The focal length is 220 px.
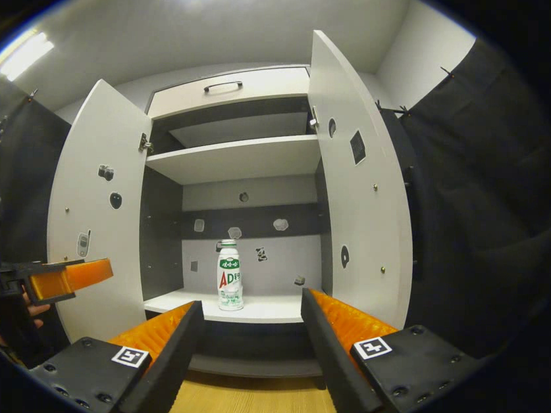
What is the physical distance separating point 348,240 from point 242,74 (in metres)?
0.625

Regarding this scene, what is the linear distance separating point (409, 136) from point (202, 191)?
1.199 meters

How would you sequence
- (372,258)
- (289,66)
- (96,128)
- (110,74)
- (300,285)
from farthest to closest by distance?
(110,74)
(300,285)
(289,66)
(96,128)
(372,258)

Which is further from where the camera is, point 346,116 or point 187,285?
point 187,285

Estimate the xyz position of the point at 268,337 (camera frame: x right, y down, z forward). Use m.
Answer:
(-0.005, 0.635, 0.746)

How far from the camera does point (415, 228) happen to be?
88.9cm

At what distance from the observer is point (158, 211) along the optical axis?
0.604 meters

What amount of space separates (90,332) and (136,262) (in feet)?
0.843

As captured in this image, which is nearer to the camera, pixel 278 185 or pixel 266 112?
pixel 266 112

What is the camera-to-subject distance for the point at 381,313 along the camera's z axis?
0.188 m

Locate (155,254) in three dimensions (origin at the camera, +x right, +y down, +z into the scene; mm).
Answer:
(-372, 174, 564)

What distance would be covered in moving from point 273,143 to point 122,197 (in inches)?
15.68

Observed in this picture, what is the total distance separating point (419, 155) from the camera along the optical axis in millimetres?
961

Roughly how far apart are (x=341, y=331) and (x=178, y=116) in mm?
682

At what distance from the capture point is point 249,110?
1.885ft

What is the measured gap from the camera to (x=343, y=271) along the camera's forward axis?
353 millimetres

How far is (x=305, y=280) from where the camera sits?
2.394 ft

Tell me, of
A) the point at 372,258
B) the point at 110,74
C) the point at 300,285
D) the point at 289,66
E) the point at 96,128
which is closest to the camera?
the point at 372,258

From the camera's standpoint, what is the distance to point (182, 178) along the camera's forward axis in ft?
2.327

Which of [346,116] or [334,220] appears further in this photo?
[334,220]

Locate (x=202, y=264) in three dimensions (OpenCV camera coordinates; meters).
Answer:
(-0.286, 0.266, 0.773)

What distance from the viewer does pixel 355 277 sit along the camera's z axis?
29.4cm

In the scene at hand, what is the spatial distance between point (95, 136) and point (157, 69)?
6.583 feet
